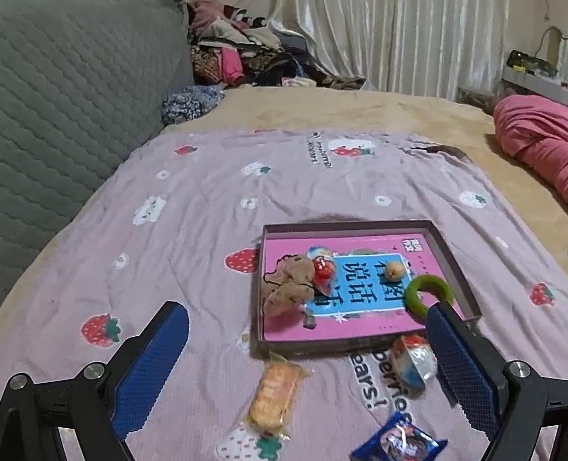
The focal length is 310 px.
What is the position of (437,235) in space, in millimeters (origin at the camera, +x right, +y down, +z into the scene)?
(270, 10, 502)

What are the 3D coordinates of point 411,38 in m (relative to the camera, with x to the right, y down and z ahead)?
(1.092, -1.686, 2.179)

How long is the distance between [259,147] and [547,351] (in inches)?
31.61

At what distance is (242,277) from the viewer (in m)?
0.473

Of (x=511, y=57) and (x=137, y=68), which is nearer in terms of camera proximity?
(x=137, y=68)

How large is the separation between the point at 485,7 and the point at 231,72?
99.75 inches

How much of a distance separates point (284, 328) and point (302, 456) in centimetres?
17.5

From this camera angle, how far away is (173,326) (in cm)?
10.4

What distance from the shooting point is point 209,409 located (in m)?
0.296

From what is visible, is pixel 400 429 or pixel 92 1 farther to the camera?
pixel 92 1

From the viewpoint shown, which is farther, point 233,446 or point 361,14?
point 361,14

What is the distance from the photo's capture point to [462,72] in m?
2.345

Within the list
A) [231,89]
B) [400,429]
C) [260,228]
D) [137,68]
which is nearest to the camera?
[400,429]

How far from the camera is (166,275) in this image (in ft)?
1.533

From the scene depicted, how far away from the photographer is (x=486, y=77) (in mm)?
2349

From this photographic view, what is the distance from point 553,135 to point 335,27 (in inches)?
82.24

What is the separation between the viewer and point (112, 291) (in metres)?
0.427

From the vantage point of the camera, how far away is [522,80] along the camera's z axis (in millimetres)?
1999

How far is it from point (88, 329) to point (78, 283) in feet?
0.339

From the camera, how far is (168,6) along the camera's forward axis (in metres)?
1.257

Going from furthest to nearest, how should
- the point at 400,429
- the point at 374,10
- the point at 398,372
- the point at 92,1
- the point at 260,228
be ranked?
the point at 374,10, the point at 92,1, the point at 260,228, the point at 398,372, the point at 400,429

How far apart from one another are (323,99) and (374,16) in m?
1.492

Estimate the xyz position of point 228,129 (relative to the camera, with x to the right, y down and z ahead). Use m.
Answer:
(-0.198, -0.351, 1.038)
